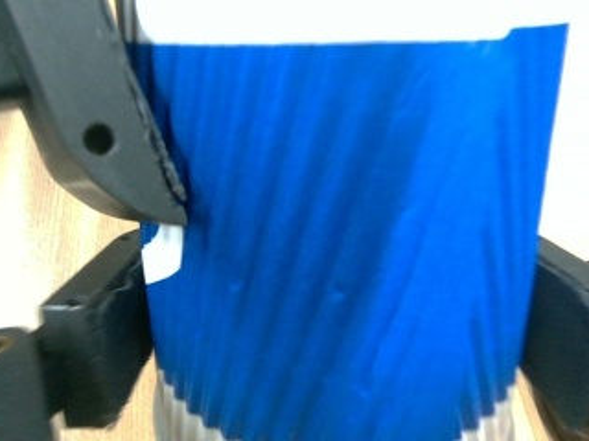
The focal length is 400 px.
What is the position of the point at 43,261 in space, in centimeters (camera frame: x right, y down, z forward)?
(-9.2, 1.5, 14.5)

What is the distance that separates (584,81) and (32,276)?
319 millimetres

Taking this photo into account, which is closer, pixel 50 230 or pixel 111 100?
pixel 111 100

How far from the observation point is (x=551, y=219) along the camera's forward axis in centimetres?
19.4

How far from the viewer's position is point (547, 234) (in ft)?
0.622

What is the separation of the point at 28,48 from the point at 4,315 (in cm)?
13.2

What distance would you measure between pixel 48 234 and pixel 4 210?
21 millimetres

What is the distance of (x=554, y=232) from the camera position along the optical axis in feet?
0.626

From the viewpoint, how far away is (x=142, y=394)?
0.416 feet

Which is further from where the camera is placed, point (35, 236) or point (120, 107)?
point (35, 236)

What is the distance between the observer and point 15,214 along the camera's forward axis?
0.502 feet

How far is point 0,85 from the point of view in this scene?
0.131 feet

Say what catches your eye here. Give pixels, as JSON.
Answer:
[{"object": "blue wall", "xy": [343, 228]}]

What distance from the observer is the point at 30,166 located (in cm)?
16.4

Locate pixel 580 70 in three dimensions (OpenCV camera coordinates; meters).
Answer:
(0.186, -0.098, 0.259)

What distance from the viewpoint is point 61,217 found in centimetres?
15.5
